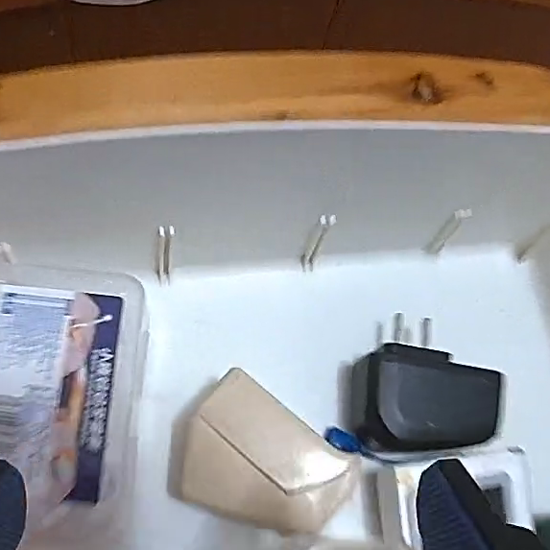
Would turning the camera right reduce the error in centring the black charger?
yes

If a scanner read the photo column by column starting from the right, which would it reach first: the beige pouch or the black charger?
the black charger

